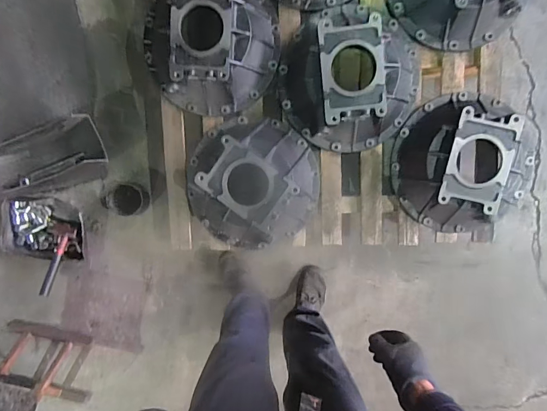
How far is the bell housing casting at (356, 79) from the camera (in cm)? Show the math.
Opposite edges: (348, 5), (347, 153)
True size ~ 39.3 cm
Size in the image = sqrt((348 - 347)**2 + (153 - 5)**2) = 148 px
Focal length ~ 360 px
Distance = focal length * true size / size in the image = 360 * 39.3 / 148 = 95.6 cm
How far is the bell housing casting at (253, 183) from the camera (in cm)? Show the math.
Opposite edges: (186, 183), (319, 183)
True size ~ 38.7 cm
Size in the image = 319 - 186 = 133 px
Distance = focal length * true size / size in the image = 360 * 38.7 / 133 = 104.8 cm
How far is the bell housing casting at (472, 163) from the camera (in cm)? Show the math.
Opposite edges: (387, 160), (537, 160)
True size ~ 39.7 cm
Size in the image = 537 - 387 = 150 px
Distance = focal length * true size / size in the image = 360 * 39.7 / 150 = 95.3 cm
